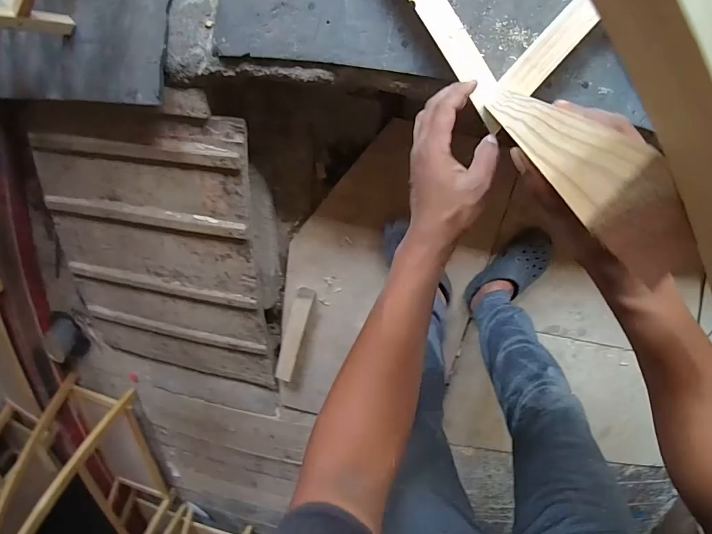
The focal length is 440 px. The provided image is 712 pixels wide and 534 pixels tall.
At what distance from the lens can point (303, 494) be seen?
32.0 cm

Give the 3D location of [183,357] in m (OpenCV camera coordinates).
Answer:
(-0.530, 0.268, 1.222)

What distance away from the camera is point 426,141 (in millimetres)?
351

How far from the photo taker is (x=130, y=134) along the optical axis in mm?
754

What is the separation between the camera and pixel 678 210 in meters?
0.109

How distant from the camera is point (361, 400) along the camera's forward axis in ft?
1.124

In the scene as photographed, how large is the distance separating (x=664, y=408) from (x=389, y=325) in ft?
0.743

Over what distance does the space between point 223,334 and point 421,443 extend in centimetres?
74.4

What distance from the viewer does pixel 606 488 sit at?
0.439 meters

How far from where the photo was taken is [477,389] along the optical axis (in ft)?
3.749

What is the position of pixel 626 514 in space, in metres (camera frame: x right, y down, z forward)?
(0.314, 0.325, 0.404)

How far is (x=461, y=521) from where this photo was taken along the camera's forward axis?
1.489 feet

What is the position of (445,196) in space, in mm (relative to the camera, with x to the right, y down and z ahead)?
(72, -58, 346)

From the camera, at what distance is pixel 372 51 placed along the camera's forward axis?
0.554m
